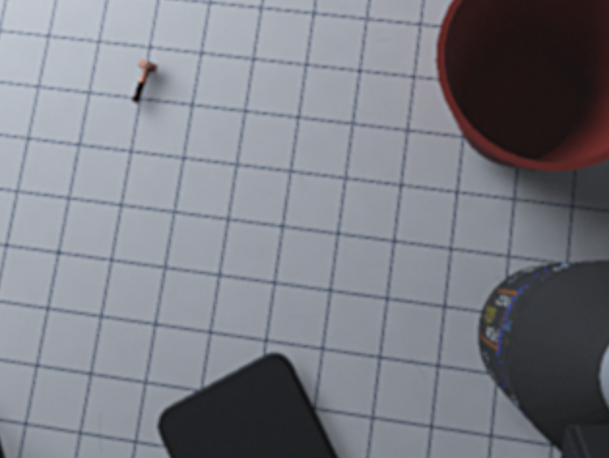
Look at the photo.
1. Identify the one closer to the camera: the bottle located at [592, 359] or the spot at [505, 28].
Closer: the bottle located at [592, 359]
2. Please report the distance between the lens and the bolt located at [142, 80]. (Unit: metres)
Approximately 0.386 m.
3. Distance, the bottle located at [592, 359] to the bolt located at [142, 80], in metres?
0.255 m
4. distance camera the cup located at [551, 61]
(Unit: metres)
Looks like 0.365 m.
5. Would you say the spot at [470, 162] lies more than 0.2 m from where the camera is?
Yes.
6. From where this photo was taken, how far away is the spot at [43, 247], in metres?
Depth: 0.393 m.
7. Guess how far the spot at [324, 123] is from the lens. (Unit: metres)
Close to 0.381 m.
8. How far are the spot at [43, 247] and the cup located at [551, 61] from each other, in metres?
approx 0.265 m
